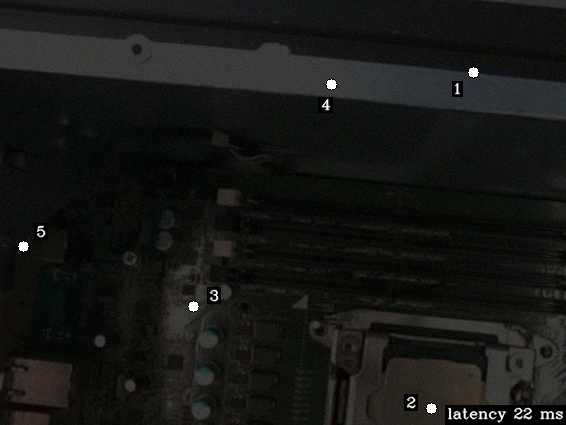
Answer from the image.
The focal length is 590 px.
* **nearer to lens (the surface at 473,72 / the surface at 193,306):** The surface at 473,72.
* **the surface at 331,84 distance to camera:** 97 millimetres.
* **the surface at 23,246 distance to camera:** 227 millimetres.
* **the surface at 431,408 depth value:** 226 millimetres.
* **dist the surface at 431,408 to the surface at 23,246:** 170 millimetres.
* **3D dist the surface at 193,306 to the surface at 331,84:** 167 millimetres.
